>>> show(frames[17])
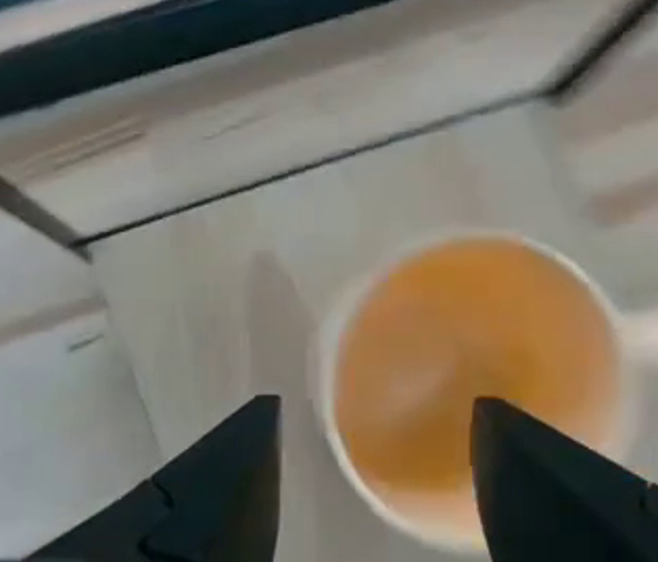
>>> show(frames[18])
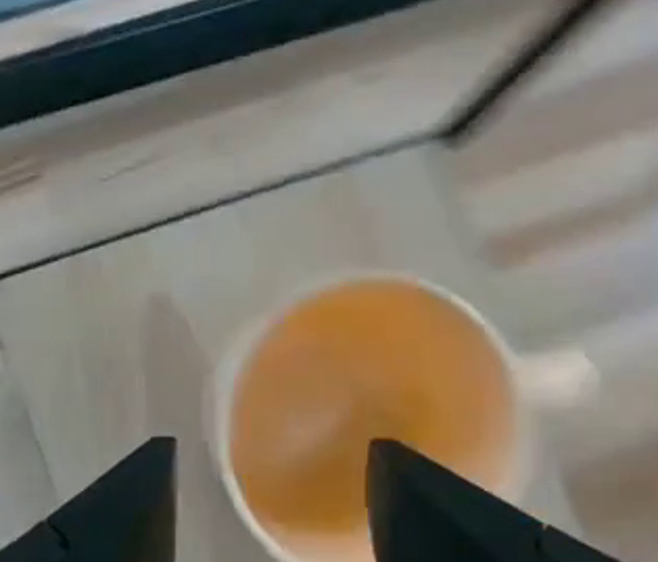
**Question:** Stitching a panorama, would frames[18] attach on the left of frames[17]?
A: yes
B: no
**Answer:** B

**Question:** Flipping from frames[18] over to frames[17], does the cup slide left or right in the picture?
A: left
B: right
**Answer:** B

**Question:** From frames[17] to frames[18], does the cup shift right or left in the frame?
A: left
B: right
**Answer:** A

